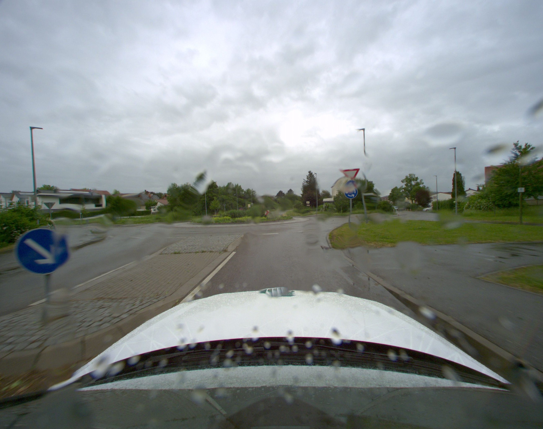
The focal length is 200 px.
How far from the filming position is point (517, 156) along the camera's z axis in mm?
21709

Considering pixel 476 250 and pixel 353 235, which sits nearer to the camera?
pixel 476 250

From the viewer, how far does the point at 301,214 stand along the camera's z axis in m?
42.6

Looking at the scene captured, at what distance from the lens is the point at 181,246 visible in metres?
8.64

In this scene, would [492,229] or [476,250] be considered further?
[492,229]

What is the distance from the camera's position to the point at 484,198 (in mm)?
29220

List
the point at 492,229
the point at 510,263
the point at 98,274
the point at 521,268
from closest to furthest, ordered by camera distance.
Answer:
the point at 98,274 < the point at 521,268 < the point at 510,263 < the point at 492,229

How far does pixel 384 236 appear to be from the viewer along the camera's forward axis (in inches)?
386

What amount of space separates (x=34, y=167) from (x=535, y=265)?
26543 mm

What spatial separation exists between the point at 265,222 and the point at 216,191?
4148cm

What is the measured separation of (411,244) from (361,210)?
32.1 m

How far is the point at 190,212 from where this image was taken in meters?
59.2

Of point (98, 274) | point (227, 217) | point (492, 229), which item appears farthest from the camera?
point (227, 217)

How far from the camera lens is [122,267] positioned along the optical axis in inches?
114

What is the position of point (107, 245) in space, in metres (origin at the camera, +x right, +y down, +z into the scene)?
(-2.36, 0.45, 2.85)

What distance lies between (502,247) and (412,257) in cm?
374

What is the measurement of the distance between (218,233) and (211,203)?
44947 mm

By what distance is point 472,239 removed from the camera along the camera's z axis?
864 centimetres

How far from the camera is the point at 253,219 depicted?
2163cm

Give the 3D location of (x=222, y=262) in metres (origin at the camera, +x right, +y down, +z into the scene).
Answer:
(-1.62, 1.49, 6.20)

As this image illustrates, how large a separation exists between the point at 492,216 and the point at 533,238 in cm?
1571

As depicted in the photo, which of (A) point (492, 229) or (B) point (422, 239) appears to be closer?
(B) point (422, 239)

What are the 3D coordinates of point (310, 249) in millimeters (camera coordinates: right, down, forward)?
(1416, 1430, 8211)
